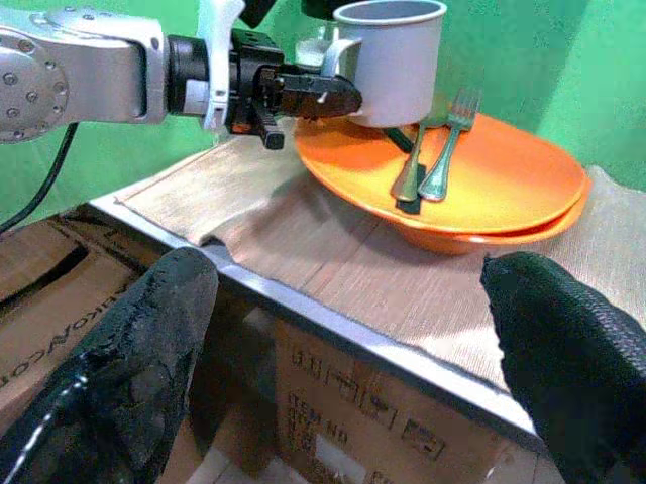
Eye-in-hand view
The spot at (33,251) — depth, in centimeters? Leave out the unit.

54.5

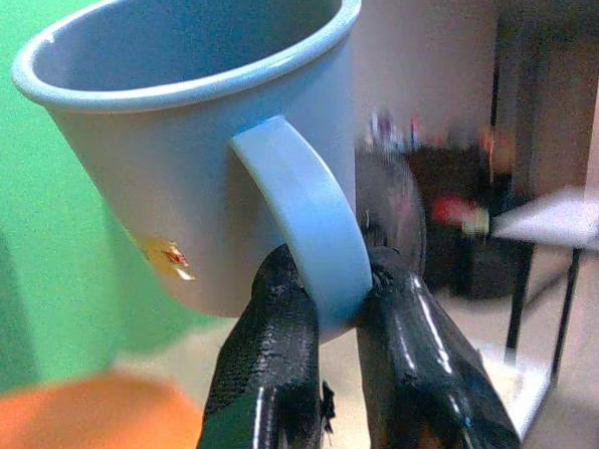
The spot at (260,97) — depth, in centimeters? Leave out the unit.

8.0

